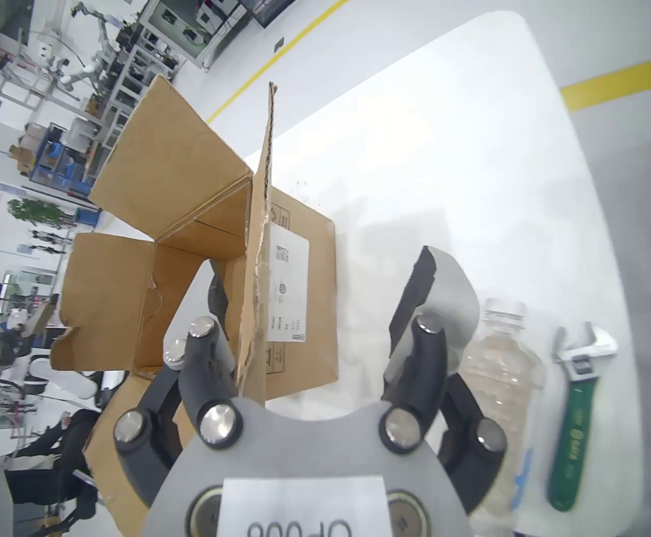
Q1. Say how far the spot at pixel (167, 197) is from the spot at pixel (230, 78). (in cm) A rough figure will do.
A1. The estimated distance from the spot at pixel (230, 78) to the spot at pixel (167, 197) is 290 centimetres.

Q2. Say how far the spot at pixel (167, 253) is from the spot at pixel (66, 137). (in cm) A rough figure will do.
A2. The estimated distance from the spot at pixel (66, 137) to the spot at pixel (167, 253) is 623 centimetres.

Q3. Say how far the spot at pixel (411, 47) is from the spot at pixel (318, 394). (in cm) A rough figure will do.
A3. The estimated distance from the spot at pixel (318, 394) to the spot at pixel (411, 47) is 154 centimetres.

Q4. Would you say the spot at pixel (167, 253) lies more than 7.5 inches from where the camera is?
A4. yes

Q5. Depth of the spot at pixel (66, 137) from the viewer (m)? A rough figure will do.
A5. From where the picture was taken, the spot at pixel (66, 137) is about 4.26 metres away.

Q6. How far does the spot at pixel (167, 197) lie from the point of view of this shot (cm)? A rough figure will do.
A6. The spot at pixel (167, 197) has a depth from the camera of 35 centimetres.

